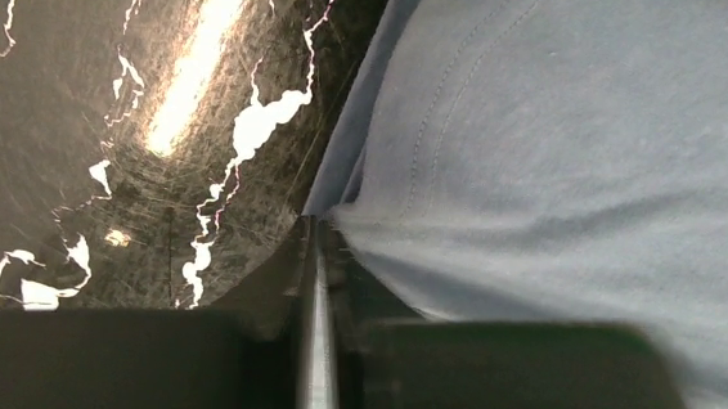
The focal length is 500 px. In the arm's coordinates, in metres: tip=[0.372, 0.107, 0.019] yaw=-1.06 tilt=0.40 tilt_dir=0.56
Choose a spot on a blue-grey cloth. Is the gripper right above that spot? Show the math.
Blue-grey cloth: pixel (527, 163)
Going straight down, the gripper lands at: (320, 220)
Error right in the picture: about 0.058 m
Error up in the picture: about 0.022 m
Picture right, in the arm's axes = (cos(yaw), sin(yaw)) = (cos(-1.06), sin(-1.06)) = (0.489, -0.872)
Picture up, in the arm's axes = (-sin(yaw), cos(yaw)) = (0.872, 0.489)
Move = error right * picture right + error up * picture up = 0.058 * (0.489, -0.872) + 0.022 * (0.872, 0.489) = (0.048, -0.040) m
New position = tip + move = (0.372, 0.107) + (0.048, -0.040) = (0.420, 0.067) m
Length of the move = sqrt(0.048^2 + (-0.040)^2) = 0.062 m
Lined up (within 0.02 m)? 0.062 >= 0.02, so no
